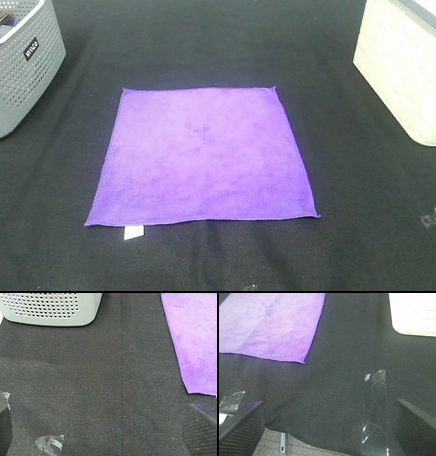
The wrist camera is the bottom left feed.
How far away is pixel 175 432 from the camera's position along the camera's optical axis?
1.147 feet

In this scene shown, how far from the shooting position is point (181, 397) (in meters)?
0.387

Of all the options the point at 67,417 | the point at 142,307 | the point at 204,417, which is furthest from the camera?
the point at 142,307

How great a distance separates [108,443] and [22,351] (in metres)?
0.251

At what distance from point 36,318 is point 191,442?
0.427 m

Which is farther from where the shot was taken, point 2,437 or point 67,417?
point 67,417

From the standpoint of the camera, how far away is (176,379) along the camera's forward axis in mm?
408

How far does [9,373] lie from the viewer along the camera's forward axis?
40.4 centimetres

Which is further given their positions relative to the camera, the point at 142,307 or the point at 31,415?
the point at 142,307

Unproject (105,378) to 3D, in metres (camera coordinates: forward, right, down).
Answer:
(0.404, -0.006, 0.008)

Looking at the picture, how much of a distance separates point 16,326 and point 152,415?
13.72 inches

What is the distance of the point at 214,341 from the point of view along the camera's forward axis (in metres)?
0.461

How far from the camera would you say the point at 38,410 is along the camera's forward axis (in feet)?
1.189

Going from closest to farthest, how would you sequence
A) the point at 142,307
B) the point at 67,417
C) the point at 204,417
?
the point at 204,417, the point at 67,417, the point at 142,307

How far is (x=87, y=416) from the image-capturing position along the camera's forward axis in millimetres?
358

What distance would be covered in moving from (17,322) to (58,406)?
0.237m

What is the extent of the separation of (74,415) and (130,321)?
25.5 centimetres

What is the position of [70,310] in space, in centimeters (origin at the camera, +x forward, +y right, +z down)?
(44.2, -7.7, -13.3)

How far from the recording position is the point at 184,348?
0.449m

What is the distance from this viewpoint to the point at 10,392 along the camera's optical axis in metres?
0.380

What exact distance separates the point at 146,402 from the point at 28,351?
0.252m

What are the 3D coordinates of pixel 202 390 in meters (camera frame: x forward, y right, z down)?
(0.393, 0.164, 0.028)
